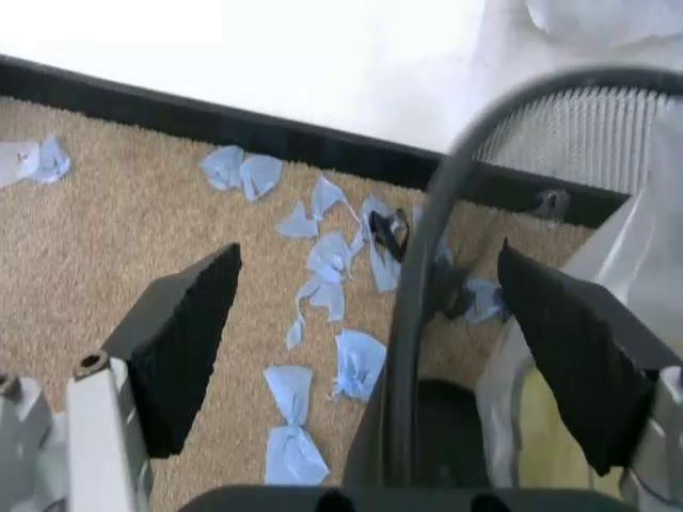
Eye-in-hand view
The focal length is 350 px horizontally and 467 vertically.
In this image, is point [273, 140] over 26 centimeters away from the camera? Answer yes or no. Yes.
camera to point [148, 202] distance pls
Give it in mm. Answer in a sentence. In this image, the depth of point [148, 202] is roughly 428 millimeters.
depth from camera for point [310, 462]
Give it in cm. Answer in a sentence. Relative to the camera, point [310, 462] sits at a depth of 32.2 centimeters.
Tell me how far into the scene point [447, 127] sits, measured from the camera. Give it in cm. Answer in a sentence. Measured from the camera, point [447, 127] is 41.4 centimeters away.
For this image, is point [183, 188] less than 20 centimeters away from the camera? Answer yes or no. No.
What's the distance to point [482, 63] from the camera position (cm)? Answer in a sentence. The distance from the camera to point [482, 63] is 35.8 centimeters.
